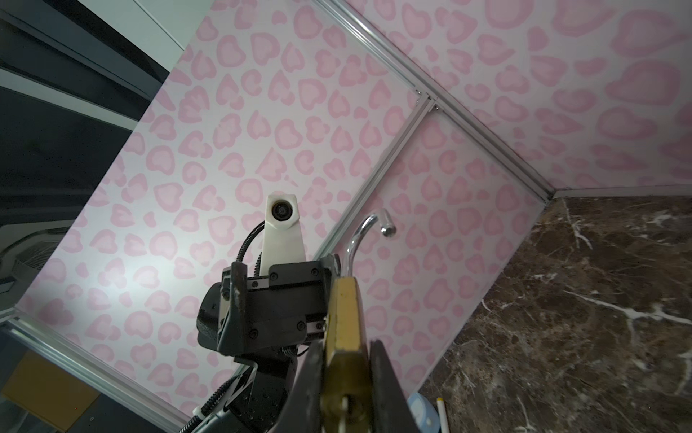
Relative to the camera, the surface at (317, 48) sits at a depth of 24 in.
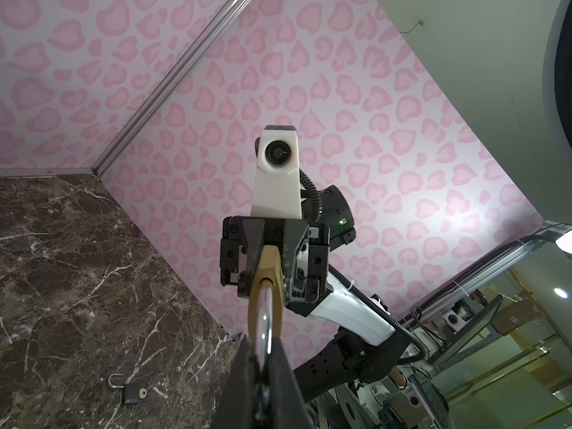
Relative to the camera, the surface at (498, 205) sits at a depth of 31 in.
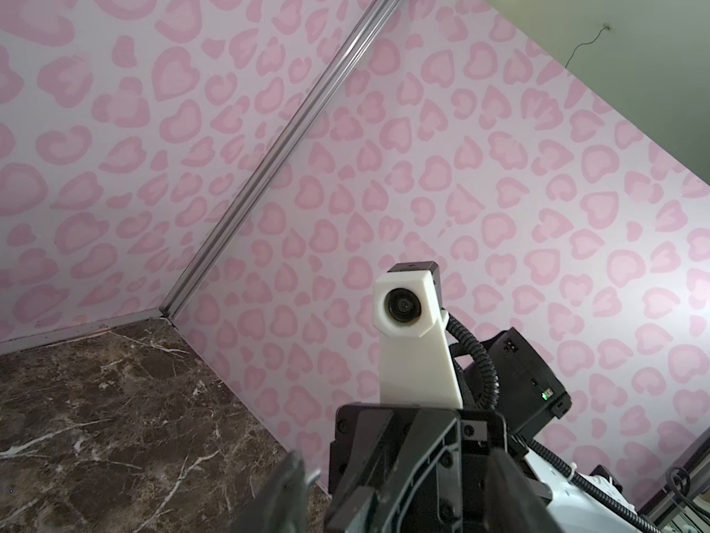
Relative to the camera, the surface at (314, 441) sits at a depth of 35 in.
